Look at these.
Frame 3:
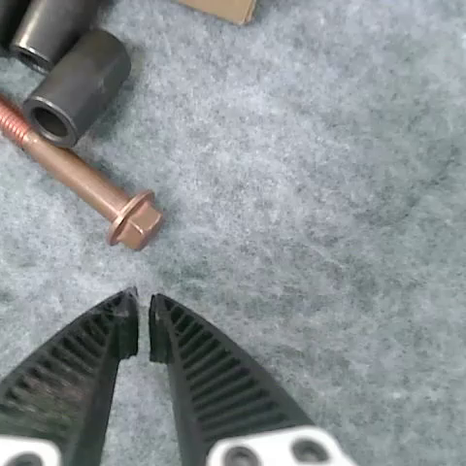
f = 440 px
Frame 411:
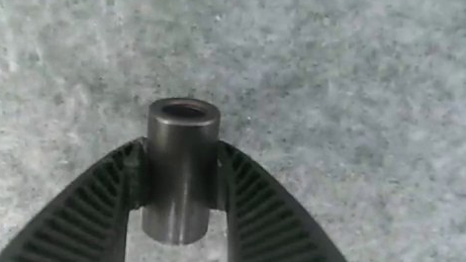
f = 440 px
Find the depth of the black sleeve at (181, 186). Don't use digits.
One hundred thirteen millimetres
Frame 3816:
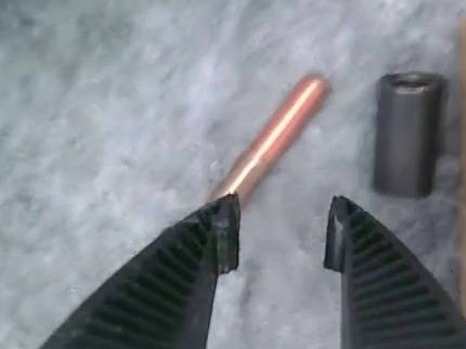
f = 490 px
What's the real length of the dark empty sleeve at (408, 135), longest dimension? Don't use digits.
Thirty-six millimetres
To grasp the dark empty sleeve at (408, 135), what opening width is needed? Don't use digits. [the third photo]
Nineteen millimetres
